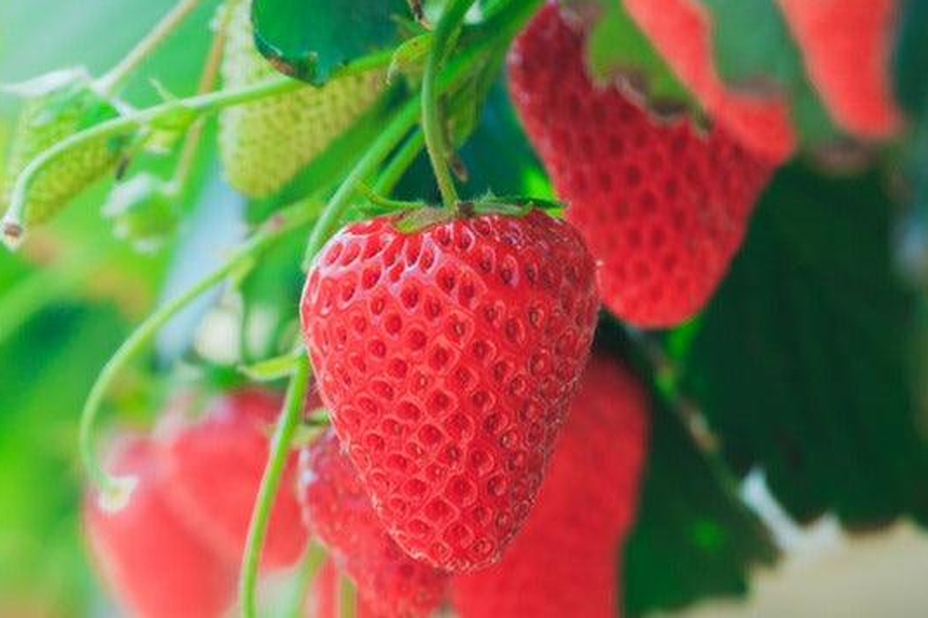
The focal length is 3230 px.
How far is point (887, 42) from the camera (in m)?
0.30
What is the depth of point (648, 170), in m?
0.39
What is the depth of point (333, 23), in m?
0.38
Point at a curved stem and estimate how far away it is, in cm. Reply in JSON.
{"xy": [265, 516], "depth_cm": 39.3}
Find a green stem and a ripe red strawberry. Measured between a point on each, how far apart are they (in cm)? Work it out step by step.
Green stem: at (144, 123), depth: about 39.1 cm
Ripe red strawberry: at (451, 367), depth: about 36.6 cm
Gap across the image: about 4.7 cm
Depth gap = 39.1 - 36.6 = 2.5 cm
Distance = sqrt(gap across the image^2 + depth gap^2) = sqrt(4.7^2 + 2.5^2) = 5.3 cm
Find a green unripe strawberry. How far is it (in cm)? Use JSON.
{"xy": [281, 116], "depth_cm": 40.1}
